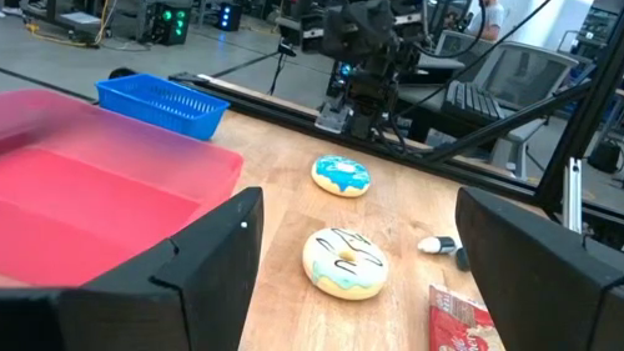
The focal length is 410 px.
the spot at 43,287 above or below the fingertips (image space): below
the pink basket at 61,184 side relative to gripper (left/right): left
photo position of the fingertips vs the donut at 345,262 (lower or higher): higher
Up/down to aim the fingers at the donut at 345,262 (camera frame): down
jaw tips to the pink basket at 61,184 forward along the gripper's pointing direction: 26.3 centimeters
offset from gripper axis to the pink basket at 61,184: left: 27.2 centimeters / down: 13.2 centimeters
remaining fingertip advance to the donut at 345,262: 20.9 centimeters
